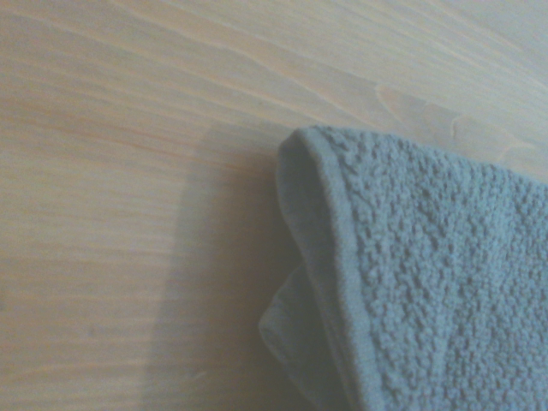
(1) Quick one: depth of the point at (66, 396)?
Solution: 0.109 m
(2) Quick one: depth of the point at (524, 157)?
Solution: 0.223 m
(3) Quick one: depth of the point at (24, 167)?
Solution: 0.111 m
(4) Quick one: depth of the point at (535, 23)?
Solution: 0.248 m
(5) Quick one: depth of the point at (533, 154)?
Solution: 0.228 m
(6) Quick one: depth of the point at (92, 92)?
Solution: 0.121 m
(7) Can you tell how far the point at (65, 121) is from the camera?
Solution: 0.117 m
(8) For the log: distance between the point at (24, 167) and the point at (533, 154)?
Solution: 0.205 m
